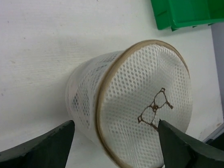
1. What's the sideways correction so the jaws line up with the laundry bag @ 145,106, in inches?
right by 1.2 inches
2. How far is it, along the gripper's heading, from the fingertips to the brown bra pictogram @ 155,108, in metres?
0.043 metres
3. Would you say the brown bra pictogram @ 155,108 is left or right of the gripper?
right
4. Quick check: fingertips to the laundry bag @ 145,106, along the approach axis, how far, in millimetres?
40 millimetres
